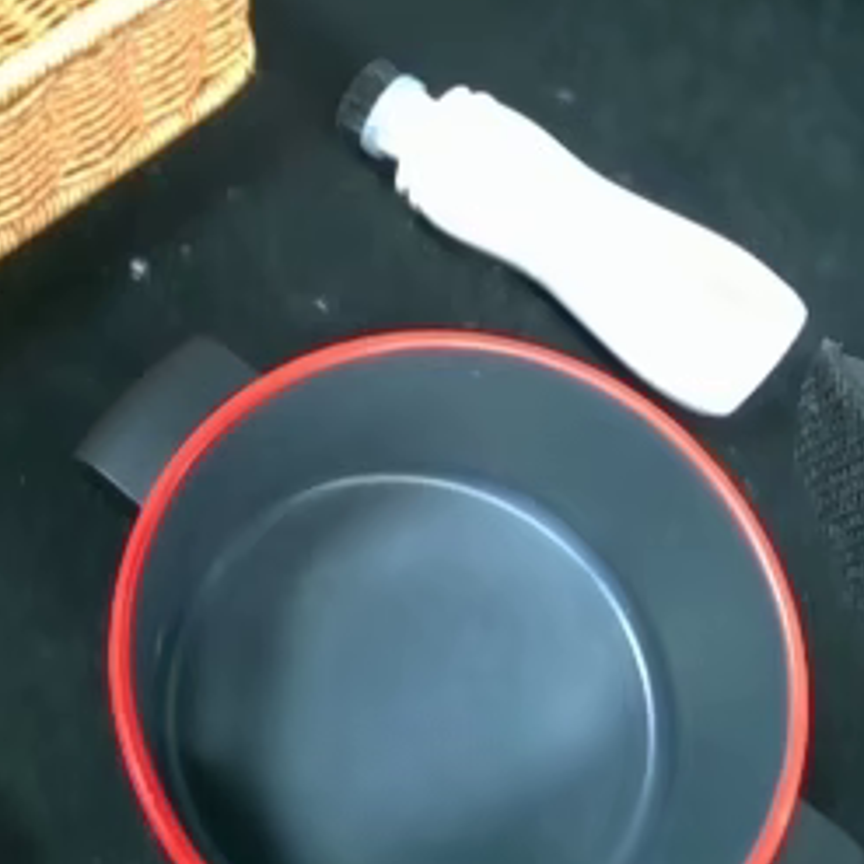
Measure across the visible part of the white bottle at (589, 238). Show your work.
Real span: about 15.0 cm
Endpoints: (363, 74), (770, 370)
Span in the image = sqrt((770 - 363)^2 + (370 - 74)^2) = 503 px
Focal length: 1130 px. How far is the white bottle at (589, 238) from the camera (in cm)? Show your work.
Depth = focal length * real span / span in the image = 1130 * 15.0 / 503 = 33.7 cm
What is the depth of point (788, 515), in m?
0.33
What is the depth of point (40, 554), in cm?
30.7
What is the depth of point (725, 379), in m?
0.32
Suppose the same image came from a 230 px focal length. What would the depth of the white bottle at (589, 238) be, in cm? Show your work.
Depth = focal length * real span / span in the image = 230 * 15.0 / 503 = 6.9 cm
